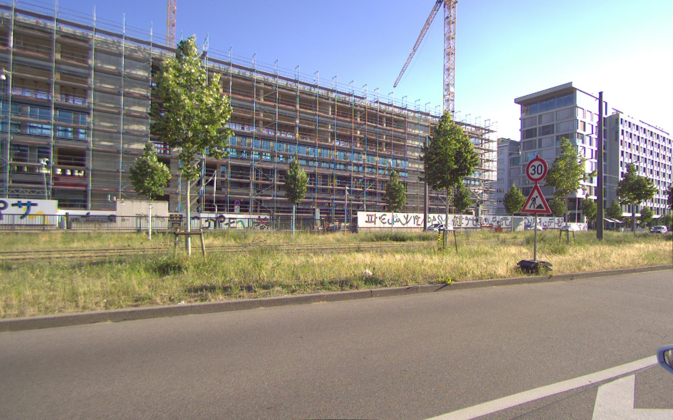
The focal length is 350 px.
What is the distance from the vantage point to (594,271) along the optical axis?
30.4 feet

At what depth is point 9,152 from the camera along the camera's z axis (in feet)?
107

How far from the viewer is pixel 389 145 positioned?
6487cm

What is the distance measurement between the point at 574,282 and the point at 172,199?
136 feet

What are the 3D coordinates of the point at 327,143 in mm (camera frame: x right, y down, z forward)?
(-1674, -9854, 51011)

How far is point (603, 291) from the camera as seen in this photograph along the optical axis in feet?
23.4

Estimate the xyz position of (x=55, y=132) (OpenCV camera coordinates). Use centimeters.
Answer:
(-2859, -774, 3479)

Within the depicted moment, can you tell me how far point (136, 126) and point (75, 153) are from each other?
8419mm

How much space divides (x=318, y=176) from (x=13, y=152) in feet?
111

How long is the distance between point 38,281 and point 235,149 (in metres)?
40.0

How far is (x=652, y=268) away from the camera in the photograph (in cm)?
1044

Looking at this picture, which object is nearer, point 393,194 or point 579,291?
point 579,291

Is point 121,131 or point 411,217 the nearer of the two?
point 121,131

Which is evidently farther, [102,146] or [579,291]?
[102,146]

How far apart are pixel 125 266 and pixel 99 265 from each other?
60.8 inches

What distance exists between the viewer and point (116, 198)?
3283 cm

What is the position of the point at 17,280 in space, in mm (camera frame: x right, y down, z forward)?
(-6226, 1261, 6687)

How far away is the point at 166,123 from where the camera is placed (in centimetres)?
839

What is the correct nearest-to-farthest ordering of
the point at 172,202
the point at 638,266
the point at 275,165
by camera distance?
1. the point at 638,266
2. the point at 172,202
3. the point at 275,165

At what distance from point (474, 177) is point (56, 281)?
75.5 meters

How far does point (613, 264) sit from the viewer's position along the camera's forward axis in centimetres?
1006

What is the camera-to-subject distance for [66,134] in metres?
35.1

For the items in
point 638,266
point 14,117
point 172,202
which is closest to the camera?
point 638,266
